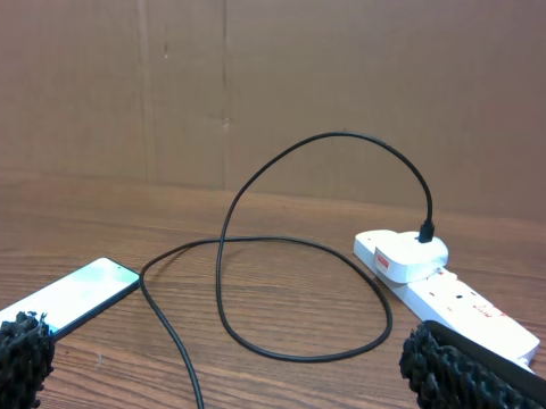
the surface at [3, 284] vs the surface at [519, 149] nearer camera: surface at [3, 284]
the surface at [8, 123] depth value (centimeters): 66.5
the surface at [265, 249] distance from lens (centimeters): 48.1
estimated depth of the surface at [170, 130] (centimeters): 62.8
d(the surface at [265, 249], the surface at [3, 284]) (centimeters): 30.8
